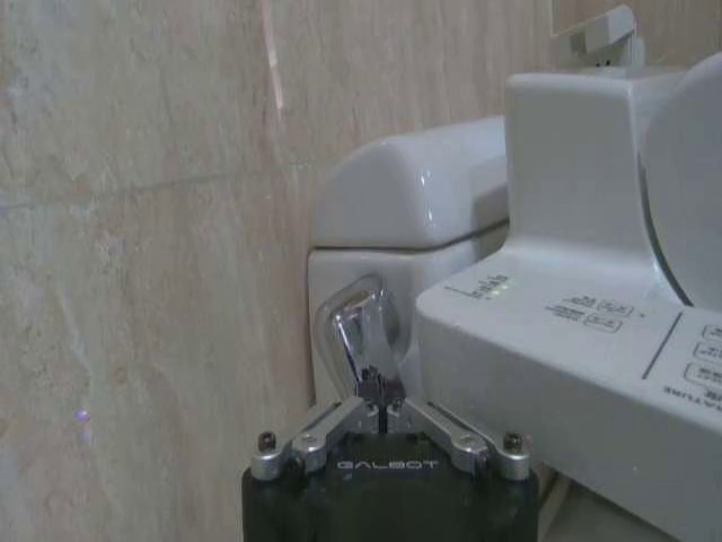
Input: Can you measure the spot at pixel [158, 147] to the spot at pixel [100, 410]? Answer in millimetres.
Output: They're about 141 millimetres apart.
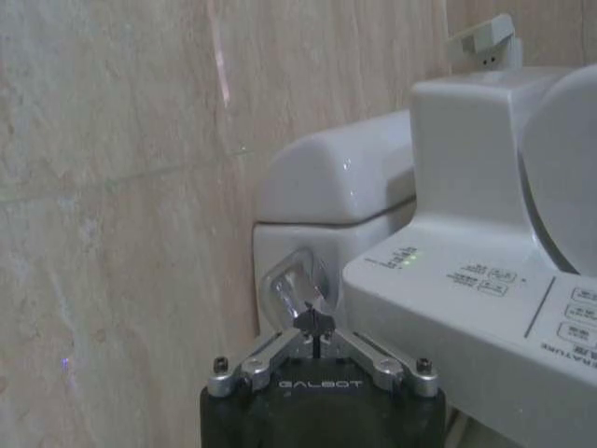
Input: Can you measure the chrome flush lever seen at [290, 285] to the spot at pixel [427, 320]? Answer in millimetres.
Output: They're about 97 millimetres apart.
